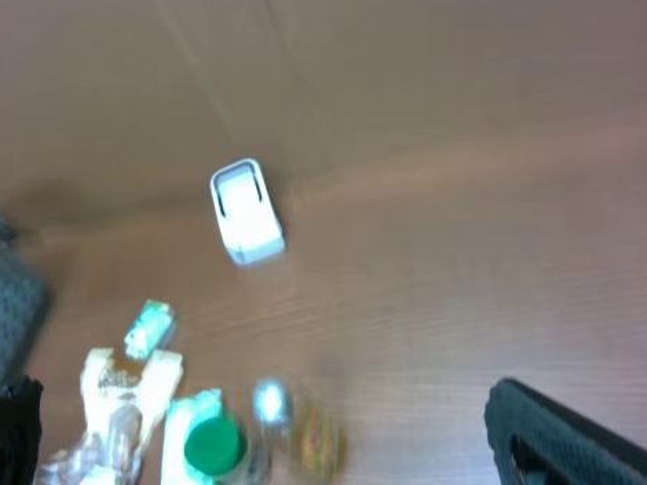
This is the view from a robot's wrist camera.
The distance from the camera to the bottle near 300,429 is 15.7 inches.
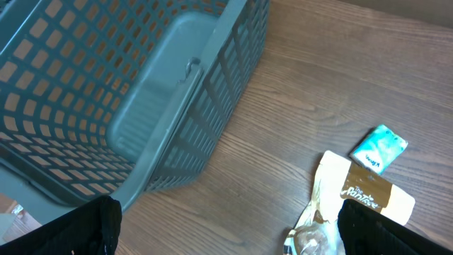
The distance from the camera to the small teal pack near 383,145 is 14.8 inches.
